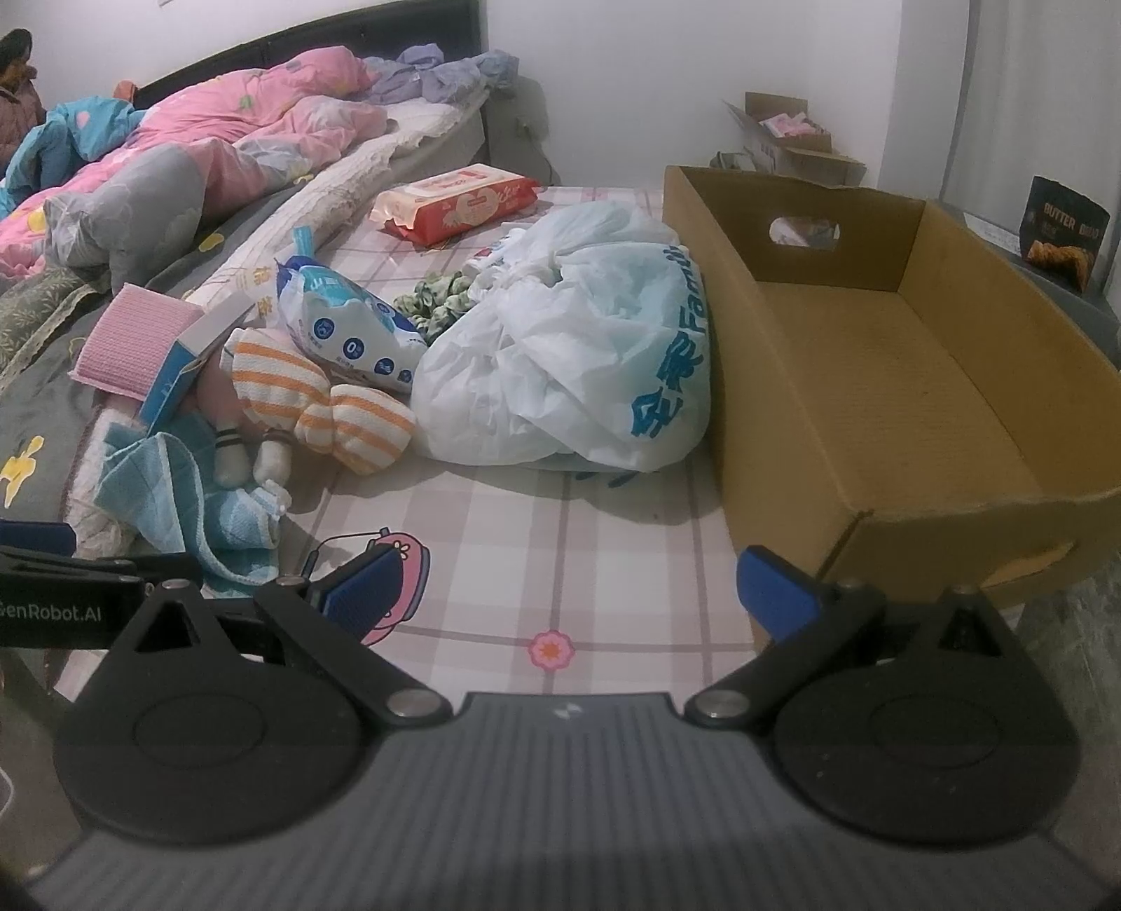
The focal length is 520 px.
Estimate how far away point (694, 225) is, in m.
0.306
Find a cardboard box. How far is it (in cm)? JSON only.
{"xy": [916, 428], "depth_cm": 32.0}
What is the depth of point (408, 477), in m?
0.307
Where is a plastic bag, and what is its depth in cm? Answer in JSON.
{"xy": [581, 352], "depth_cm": 23.4}
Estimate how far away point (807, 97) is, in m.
1.544
